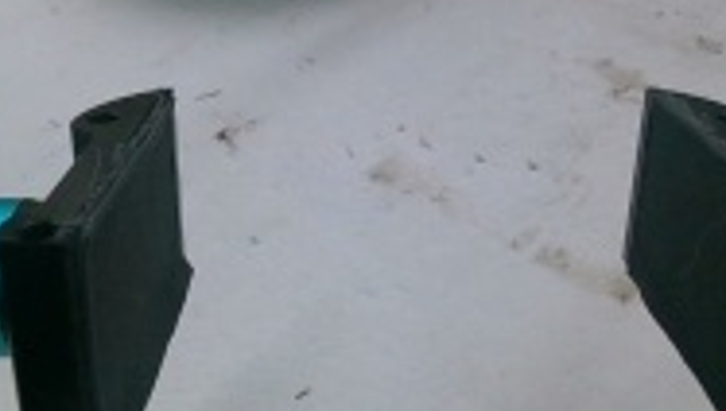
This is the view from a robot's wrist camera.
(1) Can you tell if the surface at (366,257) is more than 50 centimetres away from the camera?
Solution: no
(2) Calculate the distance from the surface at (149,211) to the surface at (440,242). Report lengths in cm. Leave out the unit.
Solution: 12
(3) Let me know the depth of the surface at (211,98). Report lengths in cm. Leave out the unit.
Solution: 26
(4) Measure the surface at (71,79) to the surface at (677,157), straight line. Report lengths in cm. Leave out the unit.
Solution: 22
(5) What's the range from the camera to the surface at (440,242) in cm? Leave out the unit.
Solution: 21
